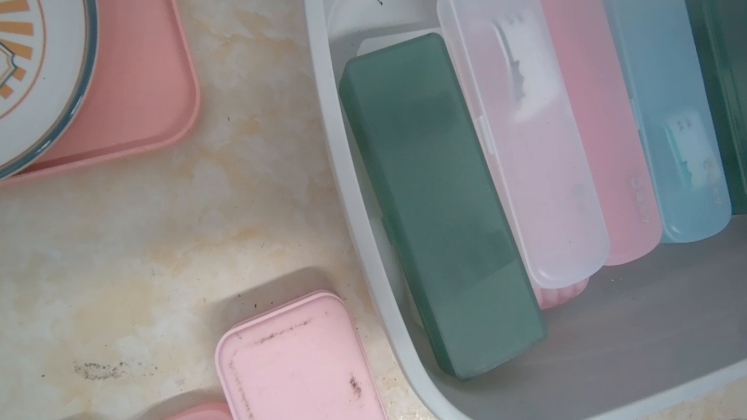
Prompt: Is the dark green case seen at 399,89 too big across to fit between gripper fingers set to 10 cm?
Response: no

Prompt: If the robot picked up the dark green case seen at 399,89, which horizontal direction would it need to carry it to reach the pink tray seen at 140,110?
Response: left

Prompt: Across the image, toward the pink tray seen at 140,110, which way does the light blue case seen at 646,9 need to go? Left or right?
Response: left

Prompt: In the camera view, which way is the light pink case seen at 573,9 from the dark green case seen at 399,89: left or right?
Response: right

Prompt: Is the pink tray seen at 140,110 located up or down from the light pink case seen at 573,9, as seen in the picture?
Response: down

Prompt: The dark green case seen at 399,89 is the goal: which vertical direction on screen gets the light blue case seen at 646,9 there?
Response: down

